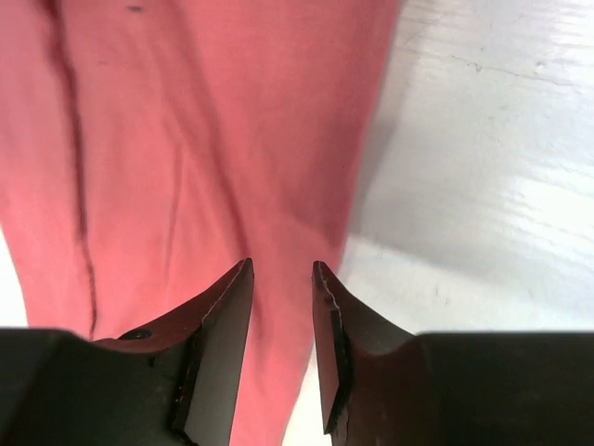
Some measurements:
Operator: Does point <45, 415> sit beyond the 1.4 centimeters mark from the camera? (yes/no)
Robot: Yes.
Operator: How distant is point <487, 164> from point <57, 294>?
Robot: 35.9 centimeters.
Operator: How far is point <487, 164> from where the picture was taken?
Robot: 12.3 centimeters.
